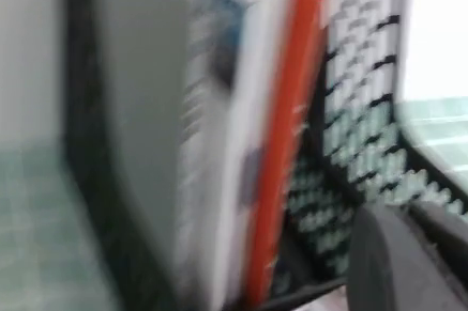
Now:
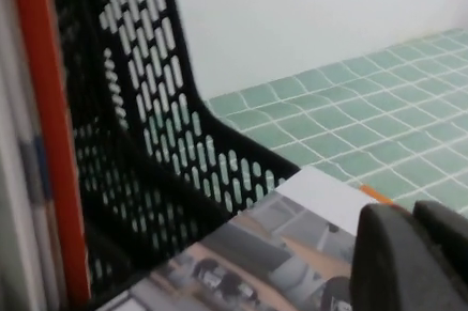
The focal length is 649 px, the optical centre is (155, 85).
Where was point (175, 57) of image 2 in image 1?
[391, 64]
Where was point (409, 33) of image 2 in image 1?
out of view
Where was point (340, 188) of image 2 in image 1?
out of view
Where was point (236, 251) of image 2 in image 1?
hidden
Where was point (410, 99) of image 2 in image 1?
out of view
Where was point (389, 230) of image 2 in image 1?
on the gripper
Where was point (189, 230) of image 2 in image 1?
hidden
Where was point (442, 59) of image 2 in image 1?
out of view
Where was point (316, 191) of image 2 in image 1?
out of view
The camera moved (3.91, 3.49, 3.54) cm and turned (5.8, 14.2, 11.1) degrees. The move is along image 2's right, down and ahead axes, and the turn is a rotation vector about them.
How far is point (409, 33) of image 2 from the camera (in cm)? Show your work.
Match in image 1: out of view, so can't triangulate
Estimated depth ~ 101.2 cm
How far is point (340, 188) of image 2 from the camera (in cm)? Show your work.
Match in image 1: out of view, so can't triangulate
Estimated depth ~ 41.4 cm
